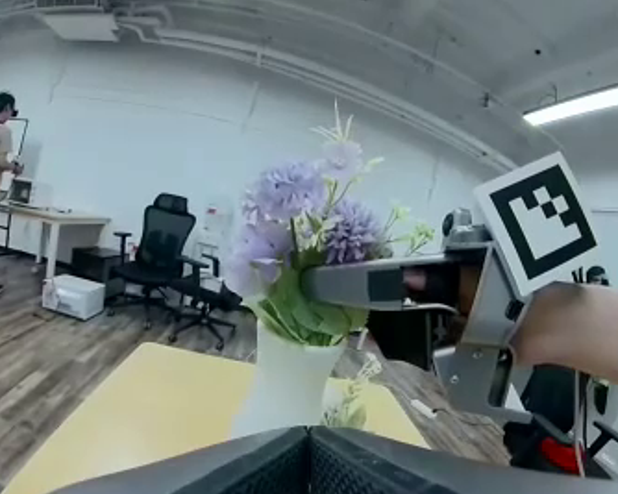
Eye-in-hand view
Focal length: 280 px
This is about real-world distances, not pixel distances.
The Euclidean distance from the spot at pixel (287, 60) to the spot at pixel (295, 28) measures 0.79 meters.
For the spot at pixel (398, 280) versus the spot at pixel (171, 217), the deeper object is the spot at pixel (171, 217).
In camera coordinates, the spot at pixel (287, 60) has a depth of 2.86 meters.
